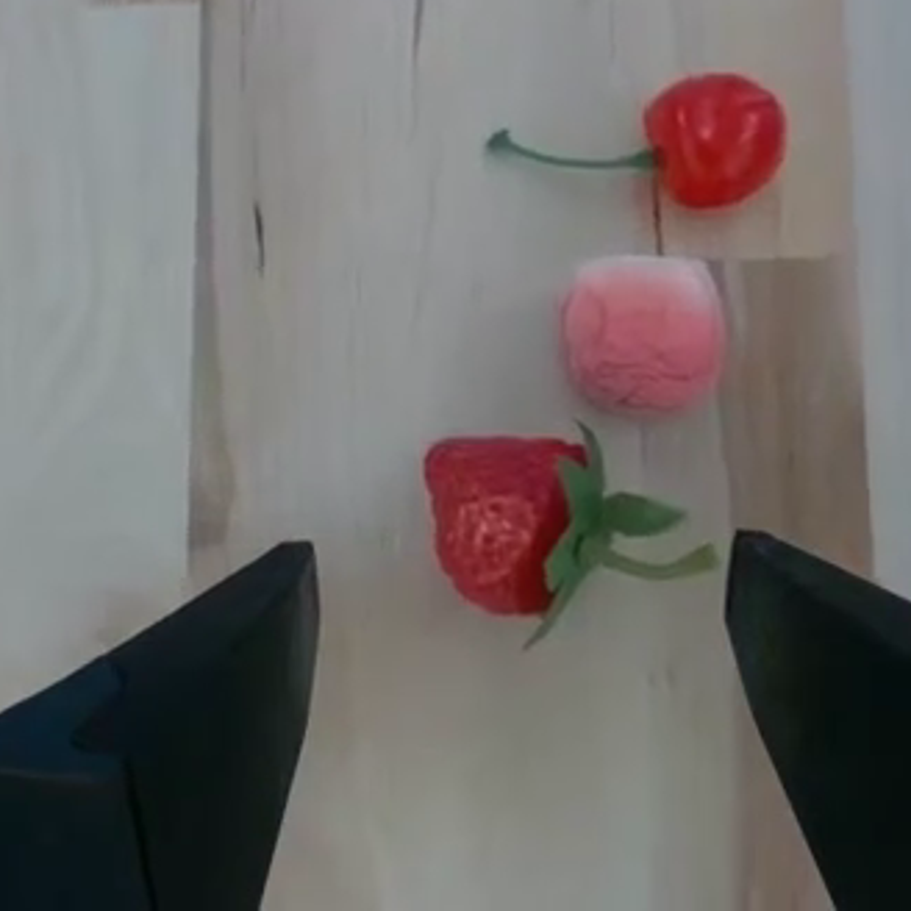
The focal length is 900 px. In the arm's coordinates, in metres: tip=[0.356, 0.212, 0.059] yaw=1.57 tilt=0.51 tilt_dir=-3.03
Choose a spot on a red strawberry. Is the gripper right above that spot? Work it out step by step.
Red strawberry: at (506, 523)
Going straight down, the gripper lands at: (512, 574)
Offset right in the picture ≈ -0.001 m
Offset up in the picture ≈ 0.008 m
Picture right, in the arm's axes = (cos(yaw), sin(yaw)) = (cos(1.57), sin(1.57)) = (0.001, 1.000)
Picture up, in the arm's axes = (-sin(yaw), cos(yaw)) = (-1.000, 0.001)
Move = offset right × picture right + offset up × picture up = -0.001 × (0.001, 1.000) + 0.008 × (-1.000, 0.001) = (-0.008, -0.001) m
New position = tip + move = (0.356, 0.212) + (-0.008, -0.001) = (0.348, 0.211) m
Length of the move = √((-0.008)² + (-0.001)²) = 0.008 m
Lined up (within 0.02 m)? 0.008 < 0.02, so yes
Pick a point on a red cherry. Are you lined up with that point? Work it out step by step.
Red cherry: at (717, 140)
Going straight down, the gripper lands at: (512, 574)
Offset right in the picture ≈ 0.038 m
Offset up in the picture ≈ 0.076 m
Picture right, in the arm's axes = (cos(yaw), sin(yaw)) = (cos(1.57), sin(1.57)) = (0.001, 1.000)
Picture up, in the arm's axes = (-sin(yaw), cos(yaw)) = (-1.000, 0.001)
Move = offset right × picture right + offset up × picture up = 0.038 × (0.001, 1.000) + 0.076 × (-1.000, 0.001) = (-0.076, 0.038) m
New position = tip + move = (0.356, 0.212) + (-0.076, 0.038) = (0.280, 0.250) m
Length of the move = √((-0.076)² + 0.038²) = 0.085 m
Lined up (within 0.02 m)? 0.085 ≥ 0.02, so no
